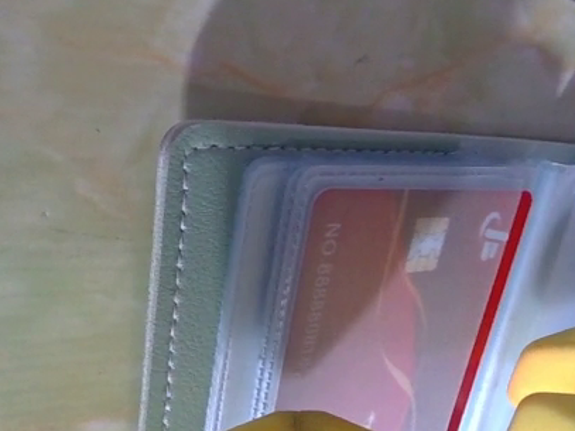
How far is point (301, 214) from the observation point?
97 mm

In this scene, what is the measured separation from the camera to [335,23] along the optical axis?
90 millimetres

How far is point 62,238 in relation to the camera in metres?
0.080

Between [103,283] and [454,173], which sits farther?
[454,173]

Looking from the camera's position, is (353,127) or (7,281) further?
(353,127)

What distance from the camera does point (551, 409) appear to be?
95 mm

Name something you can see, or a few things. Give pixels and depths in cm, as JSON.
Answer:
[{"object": "red credit card", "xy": [389, 317], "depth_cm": 11.5}]

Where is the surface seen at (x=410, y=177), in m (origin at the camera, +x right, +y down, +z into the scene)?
(0.024, -0.007, 0.107)

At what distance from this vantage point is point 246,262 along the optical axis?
97mm

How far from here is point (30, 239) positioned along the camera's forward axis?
0.257ft

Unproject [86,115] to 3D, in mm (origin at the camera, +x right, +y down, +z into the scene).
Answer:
(-27, -14, 76)

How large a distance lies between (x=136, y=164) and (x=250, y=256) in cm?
2.6

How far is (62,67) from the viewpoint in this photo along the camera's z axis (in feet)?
0.240

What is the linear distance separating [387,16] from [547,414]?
0.074 m

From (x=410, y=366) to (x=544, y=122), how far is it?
2.46 inches

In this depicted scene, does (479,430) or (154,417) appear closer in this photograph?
(154,417)

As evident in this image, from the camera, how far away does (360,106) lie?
0.098m

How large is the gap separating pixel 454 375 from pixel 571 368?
2.9cm
